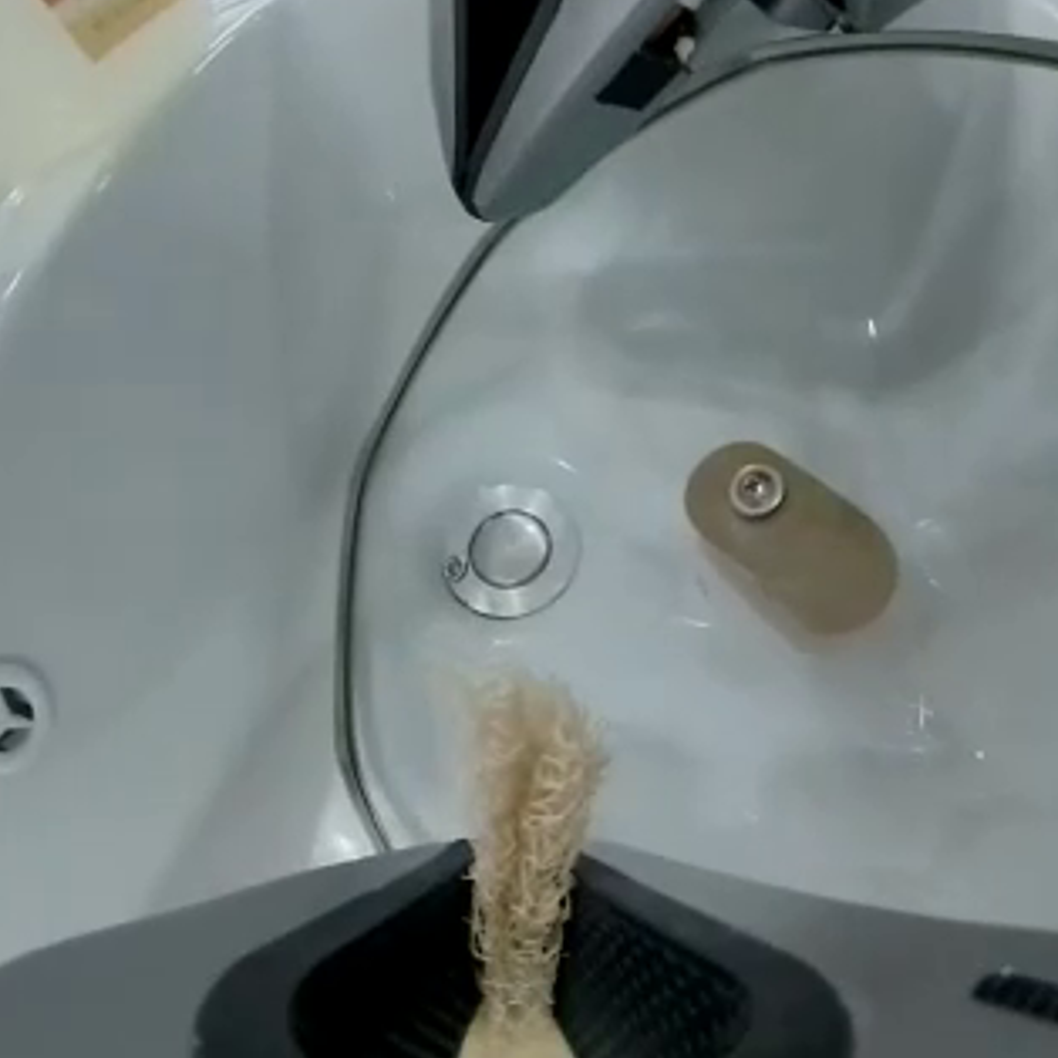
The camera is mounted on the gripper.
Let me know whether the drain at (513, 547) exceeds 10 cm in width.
nope
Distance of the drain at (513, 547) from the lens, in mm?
212
